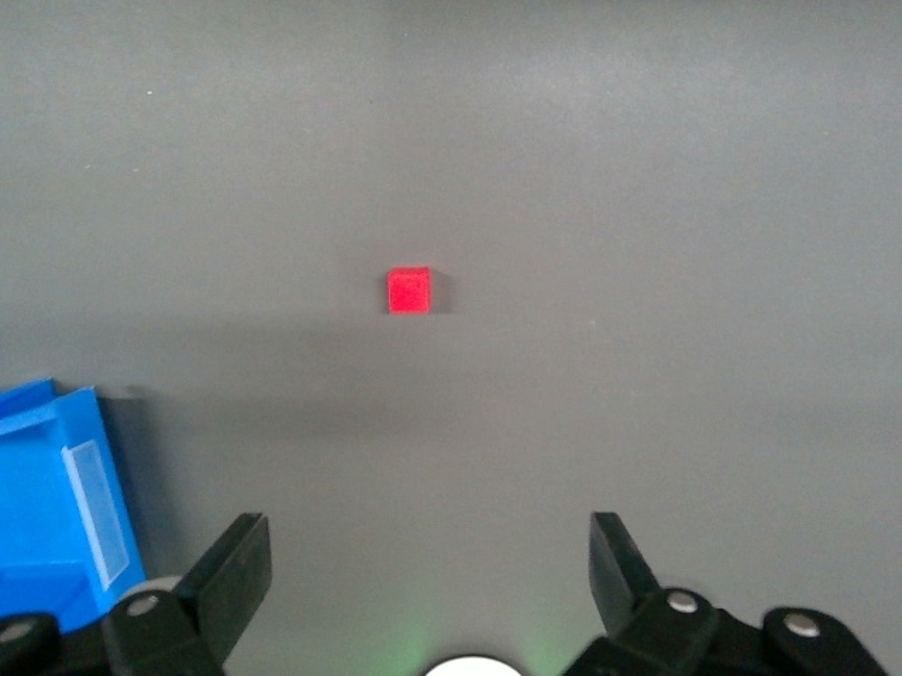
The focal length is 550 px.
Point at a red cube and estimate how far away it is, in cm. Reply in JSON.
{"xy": [409, 282], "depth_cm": 49.2}
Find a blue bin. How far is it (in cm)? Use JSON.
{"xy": [82, 517], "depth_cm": 50.9}
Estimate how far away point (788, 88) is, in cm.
46.6
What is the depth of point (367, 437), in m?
0.573
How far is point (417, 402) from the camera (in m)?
0.560
